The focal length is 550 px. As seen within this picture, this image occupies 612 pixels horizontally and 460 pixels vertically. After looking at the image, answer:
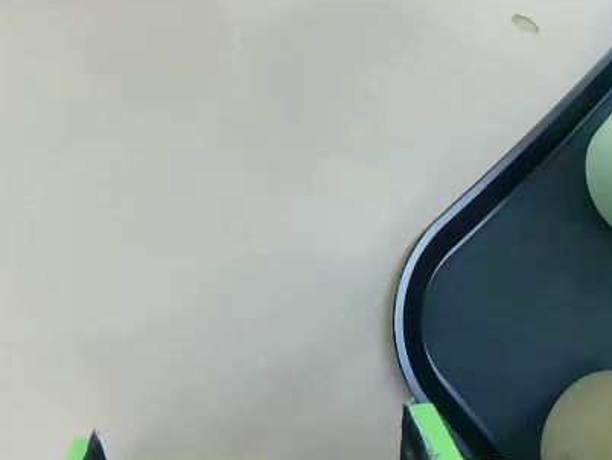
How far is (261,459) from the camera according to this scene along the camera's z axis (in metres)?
0.22

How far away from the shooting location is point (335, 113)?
257 millimetres

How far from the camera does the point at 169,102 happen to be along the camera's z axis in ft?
0.85

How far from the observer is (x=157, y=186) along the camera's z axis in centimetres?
25.0

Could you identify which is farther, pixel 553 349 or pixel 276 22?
pixel 276 22

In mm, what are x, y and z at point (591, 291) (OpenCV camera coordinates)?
(133, 28, 233)

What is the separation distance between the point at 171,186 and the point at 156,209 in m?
0.01

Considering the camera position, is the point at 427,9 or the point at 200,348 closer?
the point at 200,348

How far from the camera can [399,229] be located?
245 mm

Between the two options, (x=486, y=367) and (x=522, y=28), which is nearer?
(x=486, y=367)

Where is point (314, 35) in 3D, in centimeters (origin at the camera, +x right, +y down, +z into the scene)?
(0.5, -9.8, 26.7)

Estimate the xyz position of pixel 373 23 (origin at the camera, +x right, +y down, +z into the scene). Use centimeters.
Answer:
(3.6, -10.5, 26.9)

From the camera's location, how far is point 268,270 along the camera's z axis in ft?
0.79

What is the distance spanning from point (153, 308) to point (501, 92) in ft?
0.65

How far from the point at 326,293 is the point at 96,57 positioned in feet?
0.56

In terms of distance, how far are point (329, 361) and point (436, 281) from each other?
0.190 ft

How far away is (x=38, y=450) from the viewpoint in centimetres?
22.2

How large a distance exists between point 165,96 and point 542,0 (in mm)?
213

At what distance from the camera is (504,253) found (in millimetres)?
237

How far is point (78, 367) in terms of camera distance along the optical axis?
23.1 centimetres

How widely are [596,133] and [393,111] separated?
103 mm
